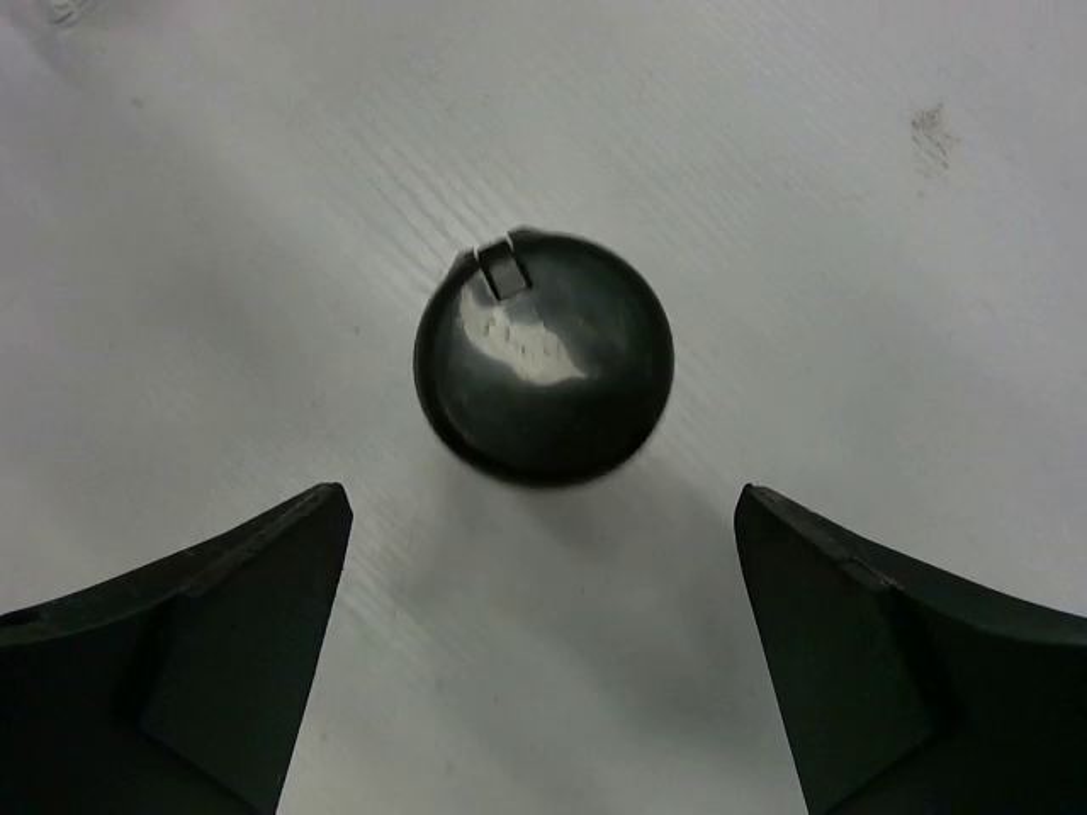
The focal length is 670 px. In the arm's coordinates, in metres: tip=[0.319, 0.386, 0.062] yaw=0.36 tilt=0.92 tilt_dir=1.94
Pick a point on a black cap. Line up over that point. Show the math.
Black cap: at (546, 357)
Going straight down, the gripper lands at: (542, 485)
Error right in the image ~ 0.003 m
Error up in the image ~ 0.025 m
Image right, in the arm's axes = (cos(yaw), sin(yaw)) = (cos(0.36), sin(0.36)) = (0.936, 0.352)
Image up, in the arm's axes = (-sin(yaw), cos(yaw)) = (-0.352, 0.936)
Move = error right * image right + error up * image up = 0.003 * (0.936, 0.352) + 0.025 * (-0.352, 0.936) = (-0.006, 0.024) m
Goal = tip + move = (0.319, 0.386) + (-0.006, 0.024) = (0.313, 0.410) m
Distance to move = sqrt((-0.006)**2 + 0.024**2) = 0.025 m
Already lined up (within 0.02 m)? 0.025 >= 0.02, so no
